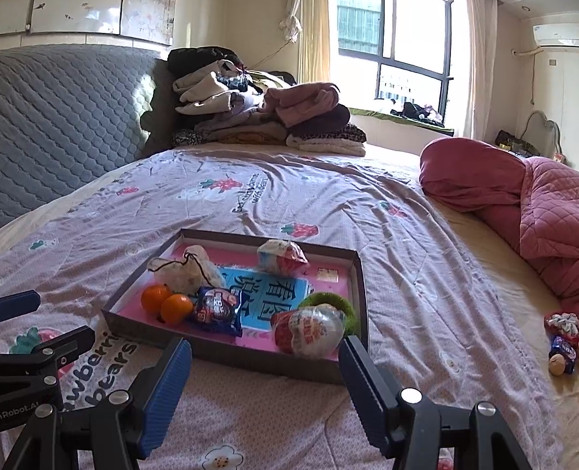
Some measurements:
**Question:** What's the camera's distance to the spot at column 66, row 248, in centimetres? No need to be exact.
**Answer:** 41 centimetres.

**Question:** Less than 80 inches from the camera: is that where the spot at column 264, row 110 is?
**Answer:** Yes.

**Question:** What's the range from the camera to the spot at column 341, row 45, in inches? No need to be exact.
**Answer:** 111 inches.

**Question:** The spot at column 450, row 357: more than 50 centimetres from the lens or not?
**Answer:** No.

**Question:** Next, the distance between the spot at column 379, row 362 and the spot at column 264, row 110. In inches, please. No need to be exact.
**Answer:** 54 inches.

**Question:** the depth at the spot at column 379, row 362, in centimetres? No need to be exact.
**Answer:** 27 centimetres.

